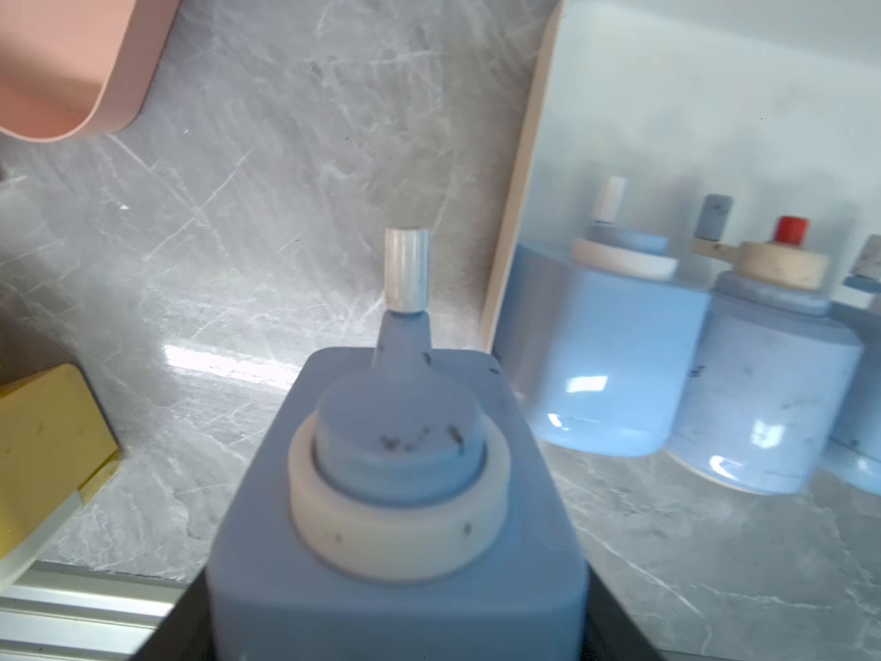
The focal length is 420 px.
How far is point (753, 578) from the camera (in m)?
0.271
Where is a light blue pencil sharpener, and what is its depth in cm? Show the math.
Pixel: (597, 330)
Edge pixels: (562, 445), (625, 230)
Size in pixels = sqrt((625 - 562)**2 + (445 - 230)**2) = 224 px
Actual size ~ 7.5 cm
Distance from the camera = focal length * actual size / size in pixels = 420 * 7.5 / 224 = 14.1 cm
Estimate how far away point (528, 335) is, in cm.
16.3
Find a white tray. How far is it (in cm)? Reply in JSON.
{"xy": [770, 83], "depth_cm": 20.6}
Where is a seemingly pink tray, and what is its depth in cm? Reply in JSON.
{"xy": [17, 12], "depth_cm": 19.0}
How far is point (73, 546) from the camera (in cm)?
24.8
